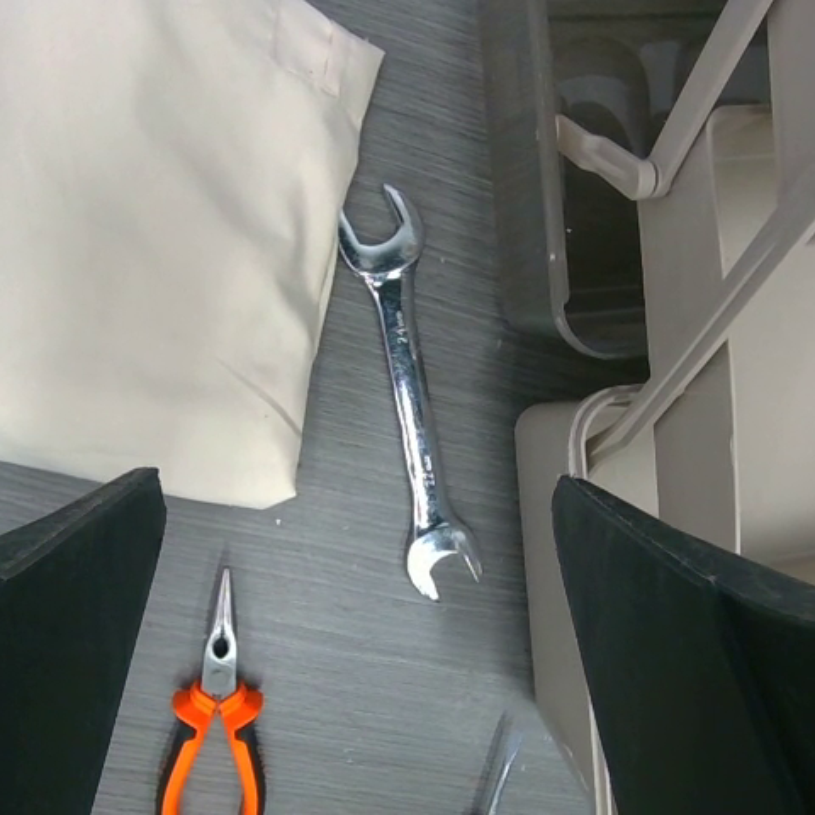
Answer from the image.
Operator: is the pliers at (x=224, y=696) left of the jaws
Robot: Yes
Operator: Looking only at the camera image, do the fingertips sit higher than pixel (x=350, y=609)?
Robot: Yes
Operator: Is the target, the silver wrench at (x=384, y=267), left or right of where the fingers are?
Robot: Right
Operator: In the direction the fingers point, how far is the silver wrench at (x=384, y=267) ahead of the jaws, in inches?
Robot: About 7.9 inches
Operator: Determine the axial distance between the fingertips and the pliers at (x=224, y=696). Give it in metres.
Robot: About 0.022 metres
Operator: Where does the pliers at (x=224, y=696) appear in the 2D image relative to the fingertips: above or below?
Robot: Below
